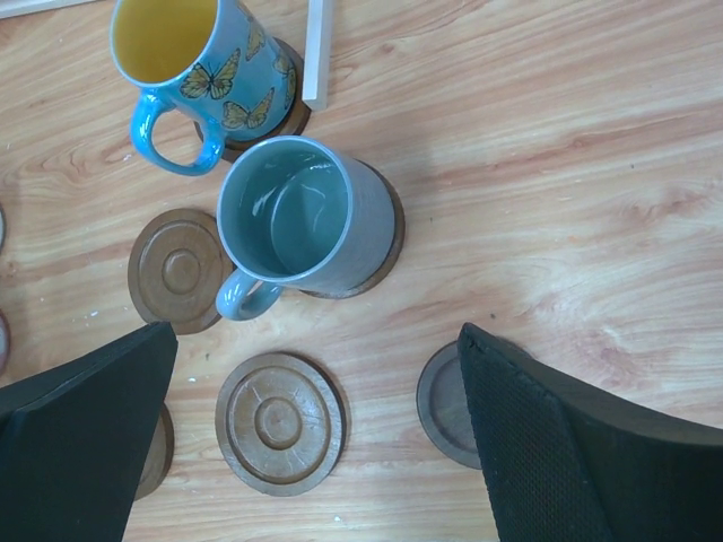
**Question:** Sideways move to line up with the coaster at <279, 411>, please. Use m.
**Answer:** left 0.034

**Question:** Give me the side offset to the handle at <243, 305>, measured from the fingertips. Use m.
**Answer:** left 0.054

**Question:** The grey-blue cup - right of the hand or not? Yes or no?
**Answer:** No.

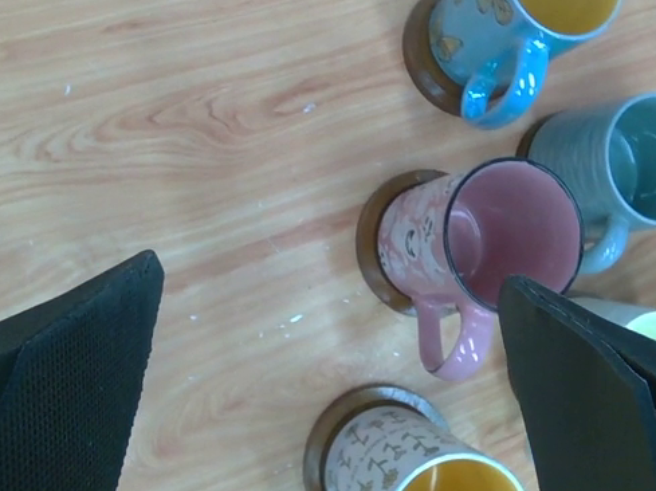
**Question:** Sideways move to line up with the coaster at <370, 396>, please. Use m.
**Answer:** right 0.027

**Question:** Give me the side offset to the grey-blue cup, measured from the fingertips. Use m.
**Answer:** right 0.225

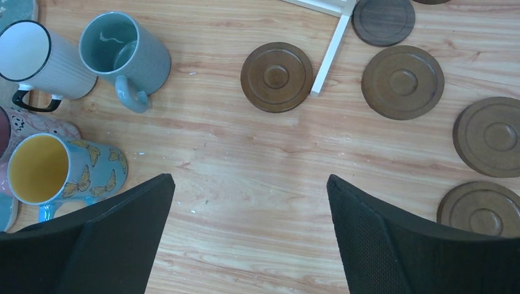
**Question:** Sideways move to line up with the smooth coaster at <276, 78>, please. Use m.
**Answer:** right 0.034

**Question:** Give me the side offset to the pink mug, measured from the fingertips. Use m.
**Answer:** left 0.297

